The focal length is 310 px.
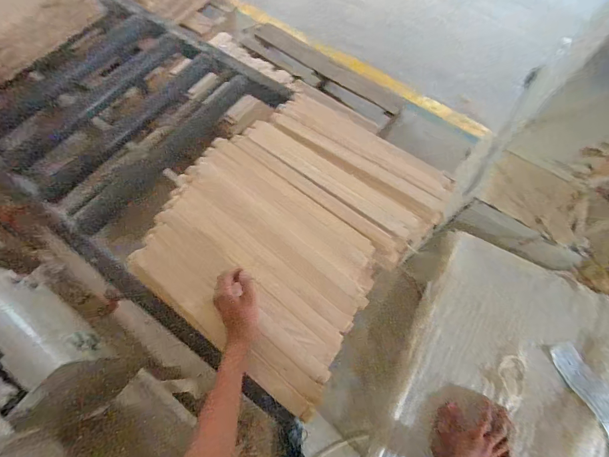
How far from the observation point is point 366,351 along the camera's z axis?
130.6 cm

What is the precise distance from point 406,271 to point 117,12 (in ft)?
4.572

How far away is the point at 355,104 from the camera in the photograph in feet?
5.902

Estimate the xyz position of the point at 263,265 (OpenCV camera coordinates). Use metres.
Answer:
(-0.078, 0.069, 0.593)

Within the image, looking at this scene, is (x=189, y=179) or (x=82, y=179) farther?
(x=82, y=179)

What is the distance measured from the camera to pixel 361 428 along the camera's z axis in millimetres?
1231

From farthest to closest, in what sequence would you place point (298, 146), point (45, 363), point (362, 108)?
point (362, 108), point (298, 146), point (45, 363)

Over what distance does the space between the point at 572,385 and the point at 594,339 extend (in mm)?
106

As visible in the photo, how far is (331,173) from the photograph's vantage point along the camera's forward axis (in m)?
0.714

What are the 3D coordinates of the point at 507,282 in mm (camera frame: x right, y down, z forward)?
(438, 116, 675)

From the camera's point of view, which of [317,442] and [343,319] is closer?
[343,319]

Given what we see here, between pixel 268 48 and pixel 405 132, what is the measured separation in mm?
1063

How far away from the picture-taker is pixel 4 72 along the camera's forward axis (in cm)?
93.3

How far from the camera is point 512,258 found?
27.14 inches

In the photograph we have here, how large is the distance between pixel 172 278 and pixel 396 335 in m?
0.971

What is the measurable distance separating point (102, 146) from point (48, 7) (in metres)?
0.474

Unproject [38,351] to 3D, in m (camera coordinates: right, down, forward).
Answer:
(-0.458, 0.212, 0.539)

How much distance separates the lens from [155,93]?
37.47 inches

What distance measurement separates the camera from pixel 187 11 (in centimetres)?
199.5

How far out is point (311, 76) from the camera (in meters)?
1.845

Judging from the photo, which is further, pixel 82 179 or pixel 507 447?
pixel 82 179

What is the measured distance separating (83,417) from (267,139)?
655 mm

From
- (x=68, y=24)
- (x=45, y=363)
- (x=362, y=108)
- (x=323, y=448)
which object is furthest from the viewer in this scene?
(x=362, y=108)
